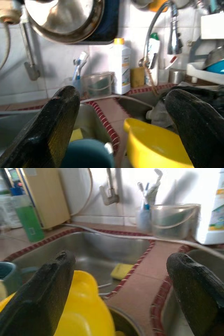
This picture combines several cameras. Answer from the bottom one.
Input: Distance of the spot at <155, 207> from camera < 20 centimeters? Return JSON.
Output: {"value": false}
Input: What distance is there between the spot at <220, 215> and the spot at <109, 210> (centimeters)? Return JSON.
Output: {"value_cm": 38.3}
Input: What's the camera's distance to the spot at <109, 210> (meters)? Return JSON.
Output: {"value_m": 0.584}
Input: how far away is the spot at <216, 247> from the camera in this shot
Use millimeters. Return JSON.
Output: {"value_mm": 342}
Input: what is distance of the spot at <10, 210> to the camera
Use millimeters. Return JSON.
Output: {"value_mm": 737}
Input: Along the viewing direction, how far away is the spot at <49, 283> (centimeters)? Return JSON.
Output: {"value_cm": 6.3}
